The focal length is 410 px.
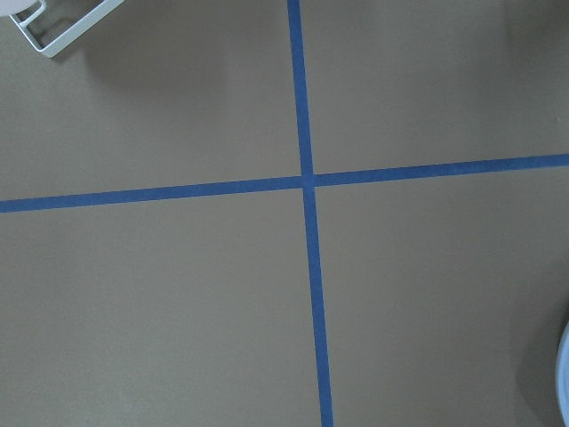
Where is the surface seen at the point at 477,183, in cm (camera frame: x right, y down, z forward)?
(15.7, -2.6, 33.6)

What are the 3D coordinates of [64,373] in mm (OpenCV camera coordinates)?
(-186, 133, 348)

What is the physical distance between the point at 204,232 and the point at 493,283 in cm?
24.1

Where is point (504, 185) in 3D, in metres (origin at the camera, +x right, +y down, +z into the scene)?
(0.179, -0.025, 0.336)

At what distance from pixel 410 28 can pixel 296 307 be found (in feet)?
0.804

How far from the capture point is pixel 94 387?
34.8 cm

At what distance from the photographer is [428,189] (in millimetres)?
337

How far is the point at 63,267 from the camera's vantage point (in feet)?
1.131

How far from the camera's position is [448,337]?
34.1cm

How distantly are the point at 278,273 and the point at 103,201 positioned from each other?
0.157 metres

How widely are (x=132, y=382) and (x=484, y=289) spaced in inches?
11.91

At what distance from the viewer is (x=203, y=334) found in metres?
0.344

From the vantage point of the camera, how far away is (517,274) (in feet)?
1.109

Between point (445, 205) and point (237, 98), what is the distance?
7.51 inches

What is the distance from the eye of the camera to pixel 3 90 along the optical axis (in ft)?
1.118

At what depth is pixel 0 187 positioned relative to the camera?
0.344 m

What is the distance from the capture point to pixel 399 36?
1.095 ft

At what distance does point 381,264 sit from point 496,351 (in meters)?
0.119
